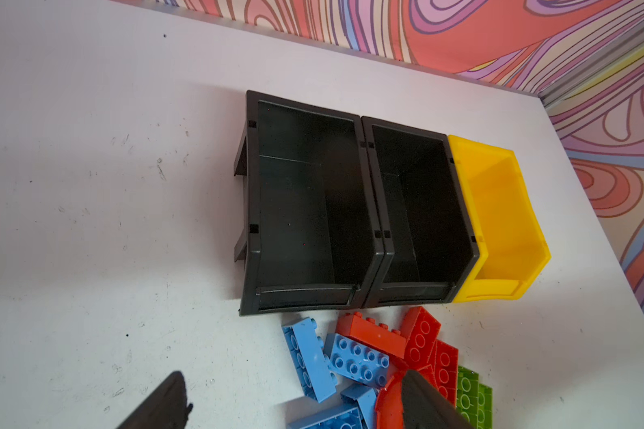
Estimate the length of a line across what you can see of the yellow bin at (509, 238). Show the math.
True span ≈ 18.1 cm
Opposite edges: (497, 148), (502, 298)
Apparent span = √((502 − 497)² + (298 − 148)²) = 150 px
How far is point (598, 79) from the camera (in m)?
0.589
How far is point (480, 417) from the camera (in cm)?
30.2
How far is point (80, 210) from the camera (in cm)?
24.1
